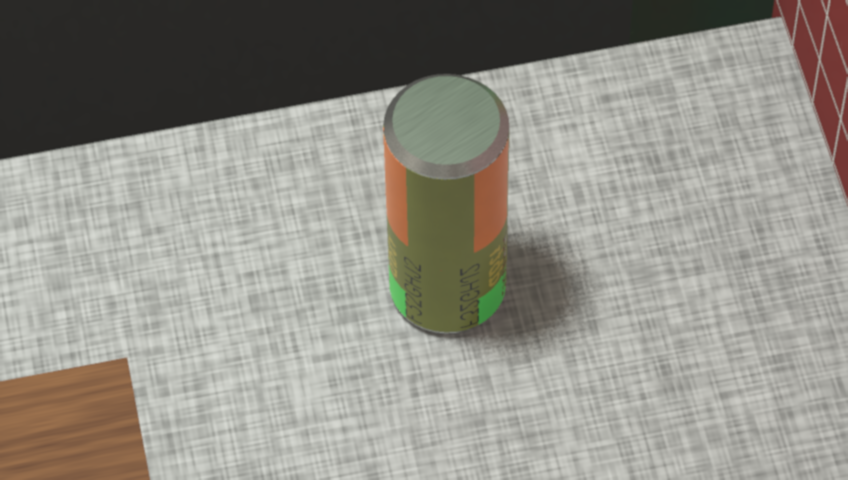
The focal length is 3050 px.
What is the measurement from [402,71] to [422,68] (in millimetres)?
13

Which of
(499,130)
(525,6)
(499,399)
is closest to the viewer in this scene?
(499,130)

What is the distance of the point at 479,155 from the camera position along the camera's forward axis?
126.6 centimetres

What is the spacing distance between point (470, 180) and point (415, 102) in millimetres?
42

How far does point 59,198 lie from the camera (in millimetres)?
1417

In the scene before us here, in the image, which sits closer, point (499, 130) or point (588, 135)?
point (499, 130)

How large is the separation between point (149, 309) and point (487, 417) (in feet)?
0.535

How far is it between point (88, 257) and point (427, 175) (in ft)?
0.683

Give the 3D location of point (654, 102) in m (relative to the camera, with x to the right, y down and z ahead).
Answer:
(0.109, -0.065, 1.443)

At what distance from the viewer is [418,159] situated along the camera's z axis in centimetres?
126.6

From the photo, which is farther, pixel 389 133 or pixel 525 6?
pixel 525 6

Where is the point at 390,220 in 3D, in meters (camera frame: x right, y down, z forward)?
(-0.015, -0.008, 1.323)

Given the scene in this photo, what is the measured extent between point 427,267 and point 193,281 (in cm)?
12.5

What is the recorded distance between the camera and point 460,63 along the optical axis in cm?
196.3

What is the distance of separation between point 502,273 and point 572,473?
0.095 m

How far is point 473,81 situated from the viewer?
1287mm

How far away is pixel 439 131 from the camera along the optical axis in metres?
1.273

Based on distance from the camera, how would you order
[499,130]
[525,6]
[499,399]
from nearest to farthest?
[499,130] → [499,399] → [525,6]

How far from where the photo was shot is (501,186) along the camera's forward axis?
4.249ft

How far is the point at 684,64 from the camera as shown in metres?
1.454

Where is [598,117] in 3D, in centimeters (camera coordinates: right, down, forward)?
(8.2, -5.8, 143.9)

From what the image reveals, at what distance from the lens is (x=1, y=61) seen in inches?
73.13
